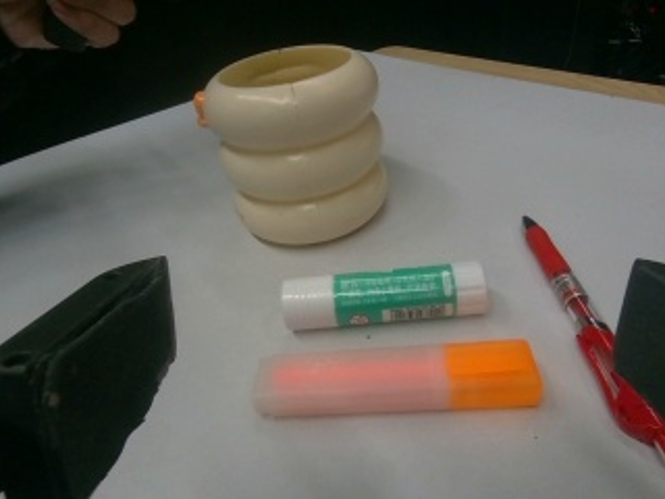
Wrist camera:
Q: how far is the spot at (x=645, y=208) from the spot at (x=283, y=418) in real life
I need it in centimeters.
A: 23.8 centimeters.
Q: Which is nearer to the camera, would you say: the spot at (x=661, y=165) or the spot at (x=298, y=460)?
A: The spot at (x=298, y=460).
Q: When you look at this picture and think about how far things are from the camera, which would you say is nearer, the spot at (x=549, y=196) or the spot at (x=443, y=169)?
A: The spot at (x=549, y=196).
